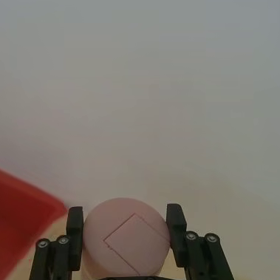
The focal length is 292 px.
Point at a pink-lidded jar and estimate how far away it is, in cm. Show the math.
Position in the image: (123, 242)
Edge pixels: (83, 239), (168, 234)
Apparent size = √((168 − 83)² + (239 − 234)²) = 85 px
Real size ≈ 4.4 cm
Distance from the camera = focal length × real size / apparent size = 292 × 4.4 / 85 = 15.1 cm
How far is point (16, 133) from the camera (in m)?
0.321
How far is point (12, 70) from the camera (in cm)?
29.0
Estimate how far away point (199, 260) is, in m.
0.137
